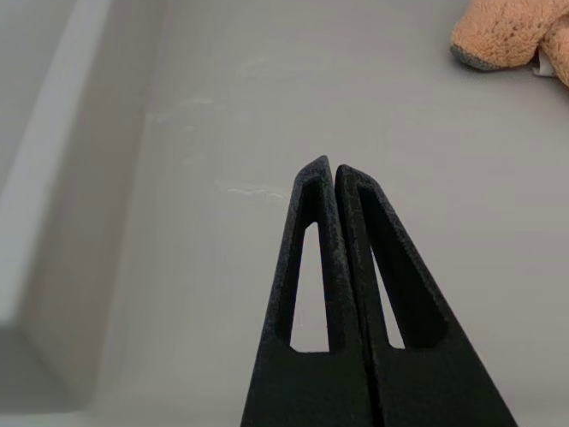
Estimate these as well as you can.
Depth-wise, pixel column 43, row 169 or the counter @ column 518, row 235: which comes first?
pixel column 43, row 169
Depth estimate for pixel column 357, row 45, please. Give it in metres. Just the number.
0.28
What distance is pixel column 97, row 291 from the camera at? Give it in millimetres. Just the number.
192
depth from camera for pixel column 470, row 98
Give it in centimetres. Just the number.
26
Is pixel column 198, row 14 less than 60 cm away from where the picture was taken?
yep
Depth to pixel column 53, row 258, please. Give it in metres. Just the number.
0.16
